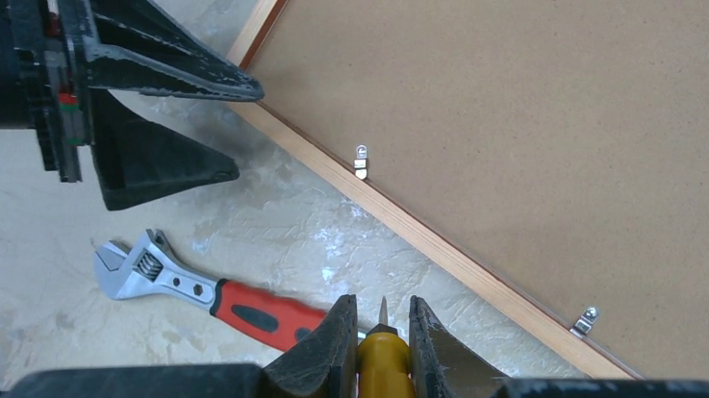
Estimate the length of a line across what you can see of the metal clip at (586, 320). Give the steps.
Real size ~ 1.9 cm
Edge pixels: (576, 335), (595, 309)
Apparent size = sqrt((595 - 576)**2 + (335 - 309)**2) = 32 px
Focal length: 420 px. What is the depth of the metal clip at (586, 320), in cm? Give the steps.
Distance = focal length * real size / apparent size = 420 * 1.9 / 32 = 24.9 cm
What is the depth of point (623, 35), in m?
0.235
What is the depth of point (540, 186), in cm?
24.7
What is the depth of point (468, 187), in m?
0.259
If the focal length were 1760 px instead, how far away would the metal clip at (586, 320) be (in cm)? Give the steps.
Distance = focal length * real size / apparent size = 1760 * 1.9 / 32 = 104.5 cm
